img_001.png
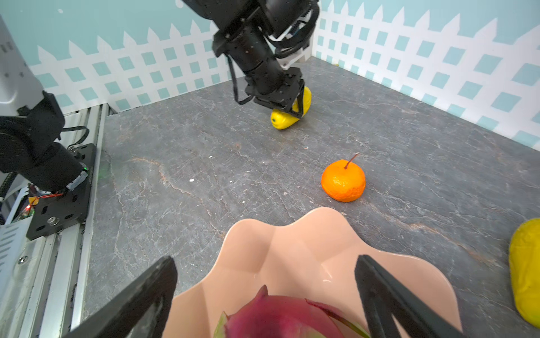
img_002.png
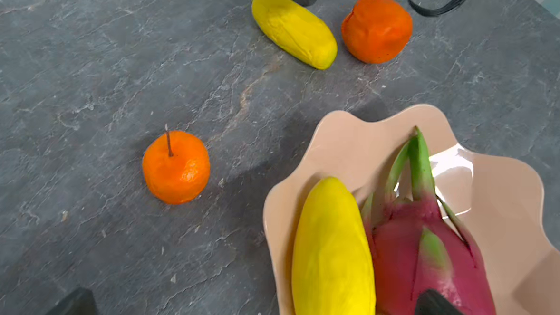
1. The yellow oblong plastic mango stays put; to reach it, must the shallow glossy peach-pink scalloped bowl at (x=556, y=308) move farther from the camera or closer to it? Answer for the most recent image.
farther
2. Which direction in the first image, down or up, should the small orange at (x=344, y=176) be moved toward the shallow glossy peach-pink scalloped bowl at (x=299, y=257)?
down
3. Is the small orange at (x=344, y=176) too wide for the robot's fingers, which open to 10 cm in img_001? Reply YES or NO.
NO
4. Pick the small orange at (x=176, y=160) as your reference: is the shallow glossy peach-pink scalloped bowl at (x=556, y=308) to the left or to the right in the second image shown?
right
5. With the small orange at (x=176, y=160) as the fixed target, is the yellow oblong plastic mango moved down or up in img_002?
down
